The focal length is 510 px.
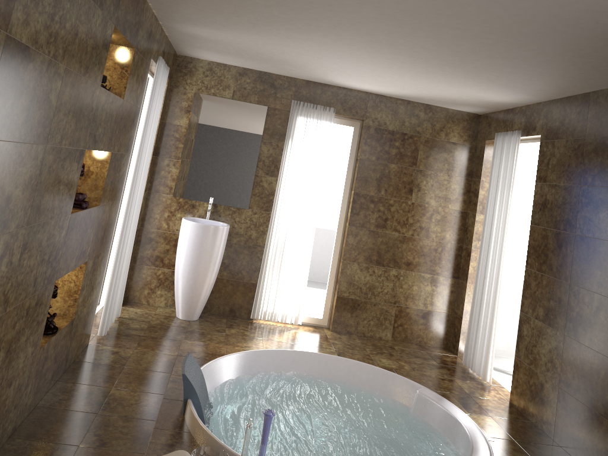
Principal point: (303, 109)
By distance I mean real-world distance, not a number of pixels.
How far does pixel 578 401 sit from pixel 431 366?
4.94 ft

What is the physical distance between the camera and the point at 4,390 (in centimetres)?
231

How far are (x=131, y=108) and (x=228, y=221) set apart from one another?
192 centimetres

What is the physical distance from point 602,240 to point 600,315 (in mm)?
485

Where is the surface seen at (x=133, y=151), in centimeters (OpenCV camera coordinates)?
(-163, 40, 493)

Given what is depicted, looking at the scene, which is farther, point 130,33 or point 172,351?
point 172,351

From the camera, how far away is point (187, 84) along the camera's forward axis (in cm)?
529

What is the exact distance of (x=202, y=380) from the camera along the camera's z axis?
304cm

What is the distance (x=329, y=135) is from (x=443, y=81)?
1.47m

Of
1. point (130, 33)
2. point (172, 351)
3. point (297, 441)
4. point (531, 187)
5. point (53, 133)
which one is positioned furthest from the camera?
point (531, 187)

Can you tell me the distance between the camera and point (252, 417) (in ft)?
9.68

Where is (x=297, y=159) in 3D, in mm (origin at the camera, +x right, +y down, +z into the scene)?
(-71, 512, 5311)

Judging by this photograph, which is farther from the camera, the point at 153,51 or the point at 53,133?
the point at 153,51

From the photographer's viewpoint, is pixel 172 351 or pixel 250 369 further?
pixel 172 351

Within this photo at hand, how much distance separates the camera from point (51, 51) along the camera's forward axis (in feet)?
6.94

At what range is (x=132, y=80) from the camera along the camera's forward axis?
11.8 feet

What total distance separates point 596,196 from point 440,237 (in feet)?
6.82

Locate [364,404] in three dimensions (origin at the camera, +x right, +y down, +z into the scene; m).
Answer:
(0.41, 1.97, 3.42)

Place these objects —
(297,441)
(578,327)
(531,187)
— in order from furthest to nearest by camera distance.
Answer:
(531,187) → (578,327) → (297,441)

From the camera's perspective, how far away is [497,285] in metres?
4.57

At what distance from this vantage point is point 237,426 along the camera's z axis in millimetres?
2818

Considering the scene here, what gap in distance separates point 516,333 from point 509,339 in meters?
0.09

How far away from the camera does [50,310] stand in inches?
128
